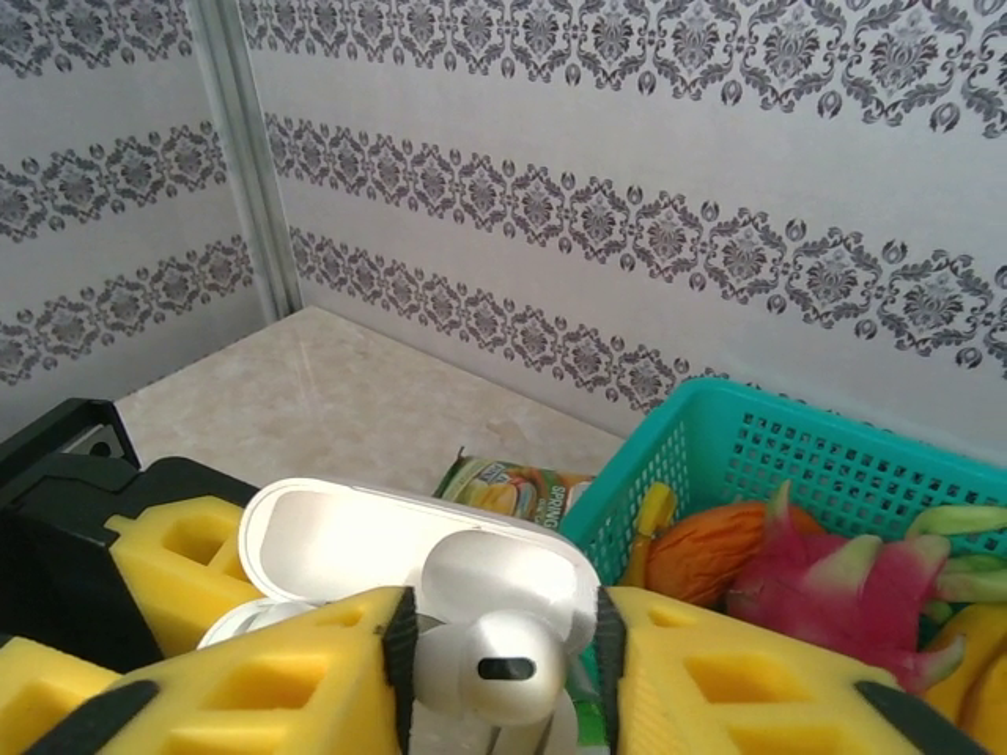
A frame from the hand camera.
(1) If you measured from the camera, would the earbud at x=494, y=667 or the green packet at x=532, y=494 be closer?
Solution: the earbud
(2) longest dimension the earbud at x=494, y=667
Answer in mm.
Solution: 22mm
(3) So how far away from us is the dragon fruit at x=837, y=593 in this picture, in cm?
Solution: 32.7cm
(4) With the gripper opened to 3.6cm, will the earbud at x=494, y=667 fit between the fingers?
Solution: yes
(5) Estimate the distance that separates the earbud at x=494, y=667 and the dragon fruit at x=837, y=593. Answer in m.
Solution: 0.308m
